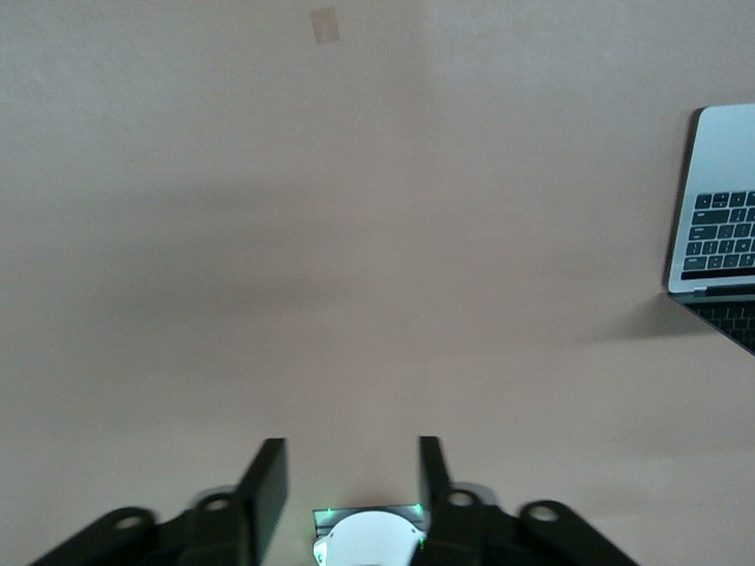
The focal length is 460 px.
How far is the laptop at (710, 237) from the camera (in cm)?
48.6
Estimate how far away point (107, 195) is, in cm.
50.2
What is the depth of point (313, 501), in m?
0.68
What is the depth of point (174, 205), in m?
0.51
